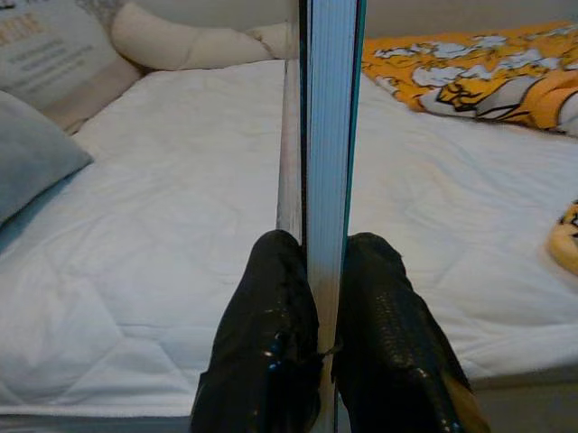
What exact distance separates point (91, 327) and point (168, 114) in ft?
2.013

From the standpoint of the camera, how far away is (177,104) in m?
0.928

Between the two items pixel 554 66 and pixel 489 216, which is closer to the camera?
pixel 489 216

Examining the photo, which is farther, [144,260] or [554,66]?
[554,66]

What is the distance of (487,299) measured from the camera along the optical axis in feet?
1.234

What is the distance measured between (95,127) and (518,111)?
876 mm

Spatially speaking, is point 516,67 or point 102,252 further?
point 516,67

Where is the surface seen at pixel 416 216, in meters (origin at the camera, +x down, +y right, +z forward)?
(0.003, 0.169, 0.476)

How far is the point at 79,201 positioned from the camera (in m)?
0.565

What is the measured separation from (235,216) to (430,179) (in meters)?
0.292

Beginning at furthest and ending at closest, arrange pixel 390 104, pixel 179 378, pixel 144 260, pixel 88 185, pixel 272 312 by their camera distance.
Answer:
pixel 390 104
pixel 88 185
pixel 144 260
pixel 179 378
pixel 272 312

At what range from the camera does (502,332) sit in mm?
358

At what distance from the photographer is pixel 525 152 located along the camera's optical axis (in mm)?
582

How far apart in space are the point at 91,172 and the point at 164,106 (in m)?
0.339

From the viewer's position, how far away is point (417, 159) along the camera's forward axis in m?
0.598

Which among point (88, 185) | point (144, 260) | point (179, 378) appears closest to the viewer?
point (179, 378)

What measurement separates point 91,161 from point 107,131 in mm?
164

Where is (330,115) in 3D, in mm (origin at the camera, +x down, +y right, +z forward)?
(-19, 8, 70)

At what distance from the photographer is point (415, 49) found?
1.156 m

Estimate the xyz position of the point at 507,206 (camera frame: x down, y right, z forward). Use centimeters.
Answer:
(-1.2, 28.7, 47.4)

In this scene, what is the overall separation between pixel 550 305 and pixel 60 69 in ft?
3.436

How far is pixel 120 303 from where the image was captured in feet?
1.303

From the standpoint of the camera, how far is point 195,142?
724 mm
